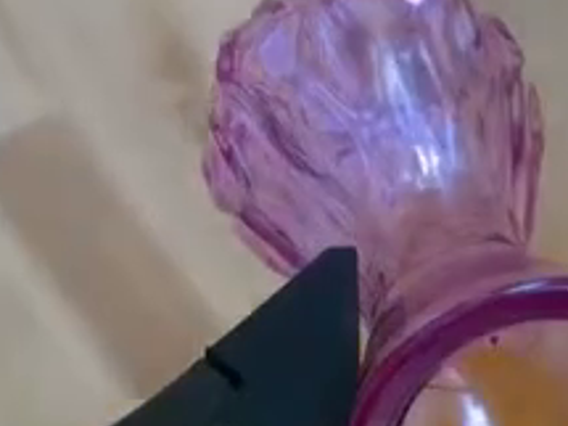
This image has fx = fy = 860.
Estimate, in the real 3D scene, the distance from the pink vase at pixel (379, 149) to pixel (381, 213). 1.1 centimetres
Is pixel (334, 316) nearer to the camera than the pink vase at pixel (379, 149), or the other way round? pixel (334, 316)
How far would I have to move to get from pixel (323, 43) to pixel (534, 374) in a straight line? 6.5 centimetres
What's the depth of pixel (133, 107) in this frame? 29.7 centimetres
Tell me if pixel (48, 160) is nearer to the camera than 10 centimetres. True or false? false
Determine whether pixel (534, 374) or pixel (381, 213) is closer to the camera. pixel (534, 374)
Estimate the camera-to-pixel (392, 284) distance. 10.7 centimetres
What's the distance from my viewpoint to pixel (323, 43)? 13.7 centimetres
